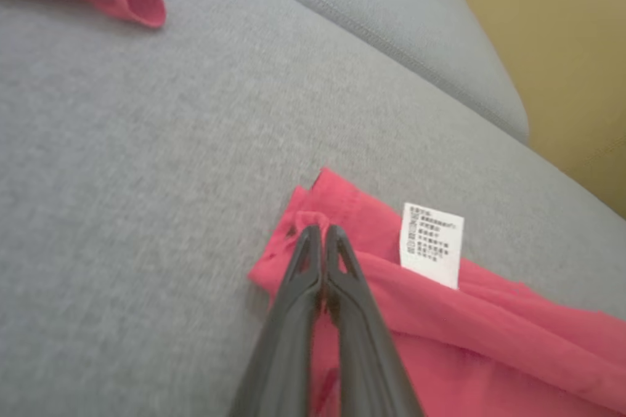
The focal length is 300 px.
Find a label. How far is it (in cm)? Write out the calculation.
Pixel: (431, 244)
Endpoints: (399, 242), (461, 248)
Apparent size = sqrt((461 - 399)^2 + (248 - 242)^2) = 62 px
Physical size ≈ 2.7 cm
Depth = focal length * physical size / apparent size = 300 * 2.7 / 62 = 13.1 cm
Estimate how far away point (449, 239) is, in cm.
12.7
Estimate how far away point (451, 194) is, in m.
0.20
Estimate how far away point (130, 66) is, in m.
0.13
